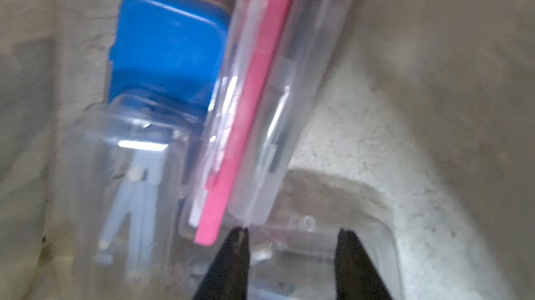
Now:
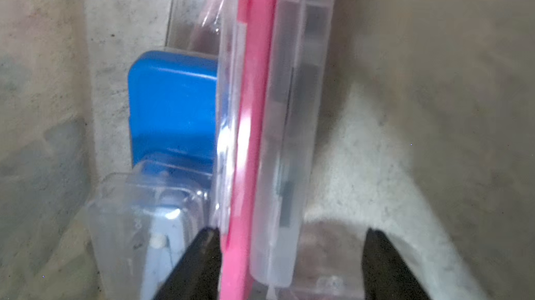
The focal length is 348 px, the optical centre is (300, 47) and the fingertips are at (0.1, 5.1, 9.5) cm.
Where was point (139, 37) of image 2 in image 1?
out of view
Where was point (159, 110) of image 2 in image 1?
[148, 45]
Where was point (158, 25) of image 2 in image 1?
out of view
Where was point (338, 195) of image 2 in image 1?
[314, 148]
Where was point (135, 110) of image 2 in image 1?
[122, 41]
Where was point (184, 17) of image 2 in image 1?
out of view
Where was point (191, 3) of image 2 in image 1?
out of view
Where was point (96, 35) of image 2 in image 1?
out of view
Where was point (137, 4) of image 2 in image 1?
out of view
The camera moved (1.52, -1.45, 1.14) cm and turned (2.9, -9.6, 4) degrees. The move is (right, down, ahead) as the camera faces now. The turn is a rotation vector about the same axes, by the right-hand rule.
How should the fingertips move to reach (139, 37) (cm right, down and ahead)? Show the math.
Same point in image 1: out of view, so can't triangulate
Estimated depth ≈ 16.1 cm
Right of the camera = (x - centre x) × depth / focal length = (139 - 300) × 16.1 / 348 = -7.4 cm
Down from the camera = (y - centre y) × depth / focal length = (37 - 47) × 16.1 / 348 = -0.5 cm
From the fingertips = (right, down, depth) - fingertips = (-7.4, -0.5, 16.1) - (0.1, 5.1, 9.5) = (-7.5, -5.6, 6.6) cm
If I closed now, would that point be between the fingertips? no
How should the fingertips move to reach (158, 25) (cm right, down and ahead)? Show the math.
Same point in image 1: out of view, so can't triangulate
Estimated depth ≈ 15.8 cm
Right of the camera = (x - centre x) × depth / focal length = (158 - 300) × 15.8 / 348 = -6.4 cm
Down from the camera = (y - centre y) × depth / focal length = (25 - 47) × 15.8 / 348 = -1.0 cm
From the fingertips = (right, down, depth) - fingertips = (-6.4, -1.0, 15.8) - (0.1, 5.1, 9.5) = (-6.5, -6.1, 6.3) cm
If I closed now, would that point be between the fingertips? no
